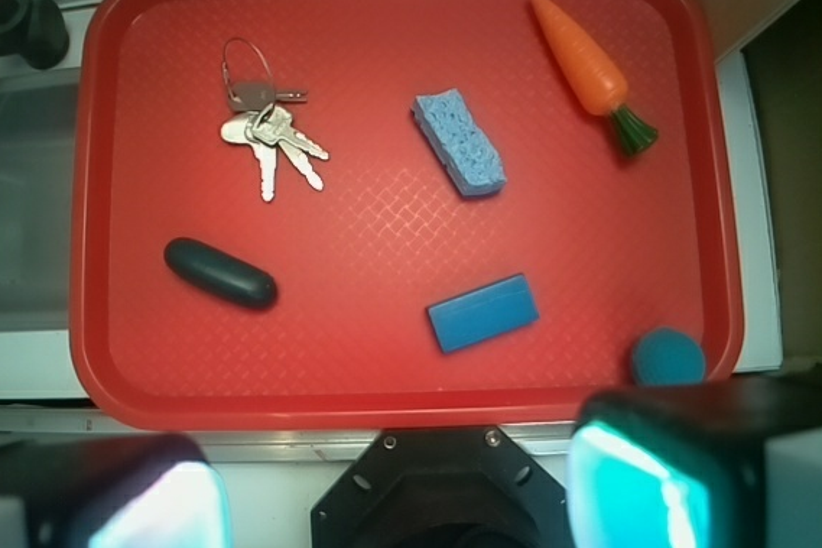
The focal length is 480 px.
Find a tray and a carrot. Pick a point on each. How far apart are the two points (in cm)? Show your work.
Tray: at (366, 331), depth ≈ 29.2 cm
Carrot: at (585, 55), depth ≈ 29.1 cm
Offset in the image plane ≈ 22.0 cm
Depth offset = 29.2 − 29.1 = 0.1 cm
Total distance = √(offset in the image plane² + depth offset²) = √(22.0² + 0.1²) = 22.0 cm
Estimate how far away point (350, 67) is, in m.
0.304
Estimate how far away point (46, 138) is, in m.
0.305
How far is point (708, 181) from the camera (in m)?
0.299
